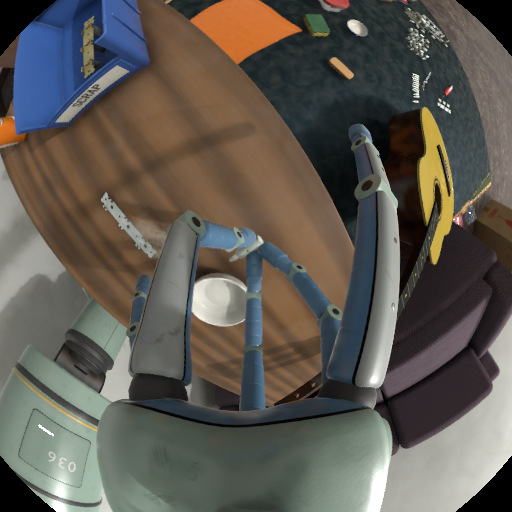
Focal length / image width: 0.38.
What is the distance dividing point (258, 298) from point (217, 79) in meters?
0.217

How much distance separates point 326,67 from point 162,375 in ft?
2.624

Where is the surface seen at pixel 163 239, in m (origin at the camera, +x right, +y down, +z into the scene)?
(-0.114, -0.020, 0.223)

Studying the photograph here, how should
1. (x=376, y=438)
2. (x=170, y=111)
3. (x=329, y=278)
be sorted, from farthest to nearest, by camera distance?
(x=329, y=278) > (x=170, y=111) > (x=376, y=438)

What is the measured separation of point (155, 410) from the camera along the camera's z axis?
0.024m

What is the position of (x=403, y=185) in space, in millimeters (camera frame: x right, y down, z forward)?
(327, -156, 328)

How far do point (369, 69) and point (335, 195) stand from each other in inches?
21.19

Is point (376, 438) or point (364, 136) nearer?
point (376, 438)

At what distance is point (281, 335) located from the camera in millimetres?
317

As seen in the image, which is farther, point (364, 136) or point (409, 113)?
point (409, 113)

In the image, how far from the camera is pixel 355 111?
19.10 inches

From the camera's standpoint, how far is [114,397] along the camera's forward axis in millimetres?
523

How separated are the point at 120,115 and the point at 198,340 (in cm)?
36.6

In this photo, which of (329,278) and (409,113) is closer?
(329,278)

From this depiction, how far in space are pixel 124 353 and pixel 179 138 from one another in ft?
3.184

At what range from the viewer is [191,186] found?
0.634 feet

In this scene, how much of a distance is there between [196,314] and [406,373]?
855 mm

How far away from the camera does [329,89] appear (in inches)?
17.78

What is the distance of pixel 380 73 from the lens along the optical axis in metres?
0.386

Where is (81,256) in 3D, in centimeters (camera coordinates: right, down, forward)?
(-28.9, 0.1, 23.3)

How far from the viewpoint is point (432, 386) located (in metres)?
0.563

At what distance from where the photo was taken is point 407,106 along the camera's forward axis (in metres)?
0.438

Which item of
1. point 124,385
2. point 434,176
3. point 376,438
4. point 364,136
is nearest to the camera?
point 376,438
